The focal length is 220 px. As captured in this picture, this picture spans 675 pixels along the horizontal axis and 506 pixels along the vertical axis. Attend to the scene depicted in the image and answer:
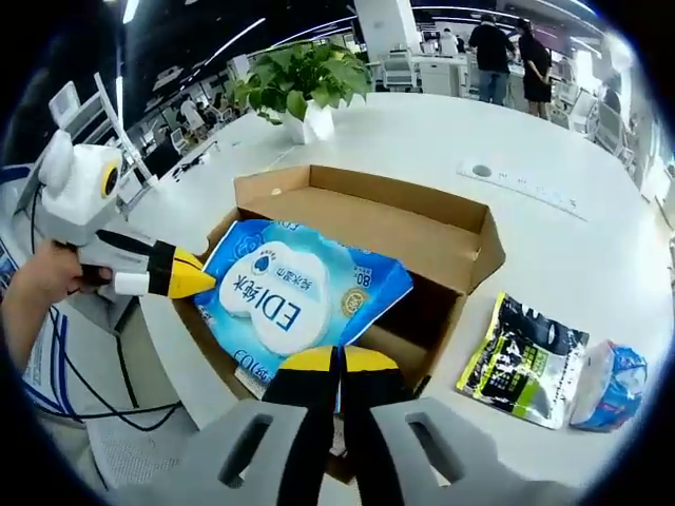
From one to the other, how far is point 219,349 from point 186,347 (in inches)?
6.10

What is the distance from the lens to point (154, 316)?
320 millimetres

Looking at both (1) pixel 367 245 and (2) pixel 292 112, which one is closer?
(1) pixel 367 245

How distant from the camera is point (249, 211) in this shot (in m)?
0.269

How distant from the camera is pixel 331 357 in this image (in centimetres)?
9.4

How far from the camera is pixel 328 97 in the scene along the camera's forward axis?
1.461ft

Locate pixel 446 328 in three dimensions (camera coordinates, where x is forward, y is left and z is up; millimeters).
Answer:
(133, -75, -54)

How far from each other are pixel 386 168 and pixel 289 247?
311mm

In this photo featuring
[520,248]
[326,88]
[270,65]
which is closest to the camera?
[520,248]

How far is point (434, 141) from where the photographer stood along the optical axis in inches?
17.28

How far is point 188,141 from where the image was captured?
4022 millimetres

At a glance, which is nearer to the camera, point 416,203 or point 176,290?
point 176,290

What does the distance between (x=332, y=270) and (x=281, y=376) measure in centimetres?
8.5

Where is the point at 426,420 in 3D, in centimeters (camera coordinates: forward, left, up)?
(4.8, -2.6, -5.1)

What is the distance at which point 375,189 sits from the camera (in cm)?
31.7

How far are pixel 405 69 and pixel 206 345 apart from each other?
3267mm

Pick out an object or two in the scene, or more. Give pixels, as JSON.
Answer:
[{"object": "white table", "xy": [548, 242]}]

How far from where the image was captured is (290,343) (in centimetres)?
12.7
